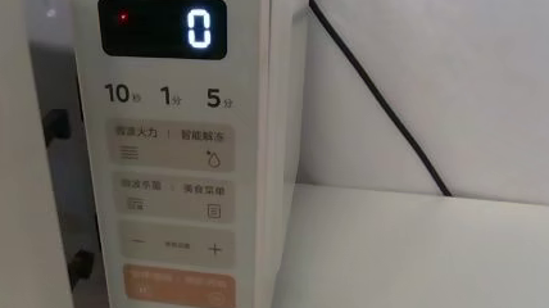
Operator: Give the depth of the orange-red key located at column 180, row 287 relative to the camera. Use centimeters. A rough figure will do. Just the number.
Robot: 26
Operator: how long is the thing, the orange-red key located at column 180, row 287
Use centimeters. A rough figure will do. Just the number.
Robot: 6
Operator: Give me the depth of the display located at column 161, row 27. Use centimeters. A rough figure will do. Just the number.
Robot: 20
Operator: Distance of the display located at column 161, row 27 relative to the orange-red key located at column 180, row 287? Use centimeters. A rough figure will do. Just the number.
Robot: 13
